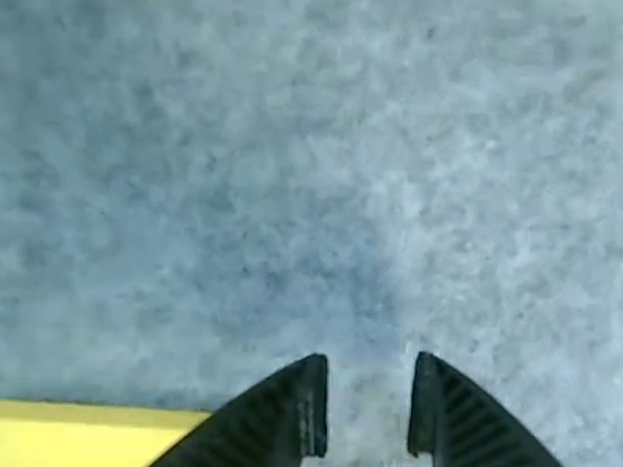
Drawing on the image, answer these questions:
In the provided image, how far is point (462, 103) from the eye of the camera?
11.6 cm

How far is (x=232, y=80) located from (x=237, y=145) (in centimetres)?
1.2

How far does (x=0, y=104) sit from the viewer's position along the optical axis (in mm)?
122

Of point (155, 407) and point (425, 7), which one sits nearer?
point (425, 7)

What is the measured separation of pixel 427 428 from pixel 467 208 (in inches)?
1.67

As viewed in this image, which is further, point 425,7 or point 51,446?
point 51,446

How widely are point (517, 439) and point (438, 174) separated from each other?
0.050m

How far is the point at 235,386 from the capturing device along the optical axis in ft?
0.434

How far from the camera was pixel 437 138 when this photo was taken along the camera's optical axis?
11.8 cm

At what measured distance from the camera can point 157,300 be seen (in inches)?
5.08

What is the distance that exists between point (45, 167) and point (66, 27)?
0.026 meters

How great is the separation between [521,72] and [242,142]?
0.053m

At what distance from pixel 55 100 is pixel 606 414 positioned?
126 mm

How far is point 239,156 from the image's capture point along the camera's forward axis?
4.76 inches

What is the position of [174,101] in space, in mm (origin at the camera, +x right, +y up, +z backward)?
(-25, 24, -120)

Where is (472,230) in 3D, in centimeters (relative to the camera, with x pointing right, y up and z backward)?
(3.1, 0.1, -12.2)

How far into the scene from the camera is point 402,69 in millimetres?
115

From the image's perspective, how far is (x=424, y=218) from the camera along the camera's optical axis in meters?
0.122

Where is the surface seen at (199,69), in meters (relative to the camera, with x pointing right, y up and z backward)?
(-0.020, 0.029, -0.118)

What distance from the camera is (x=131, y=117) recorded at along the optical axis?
121 millimetres
